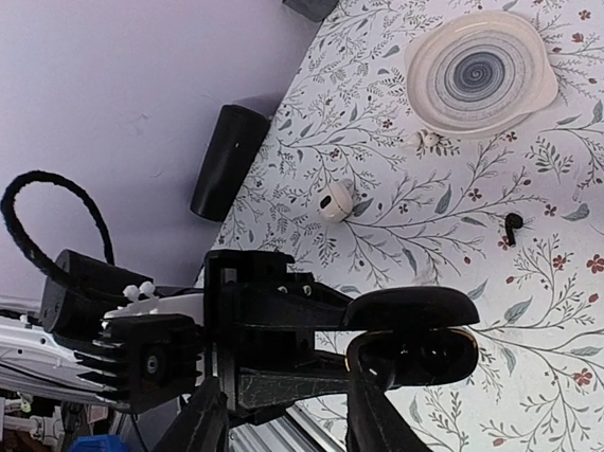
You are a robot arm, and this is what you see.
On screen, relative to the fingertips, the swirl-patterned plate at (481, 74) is higher.
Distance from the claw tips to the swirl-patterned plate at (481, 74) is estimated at 41 cm.
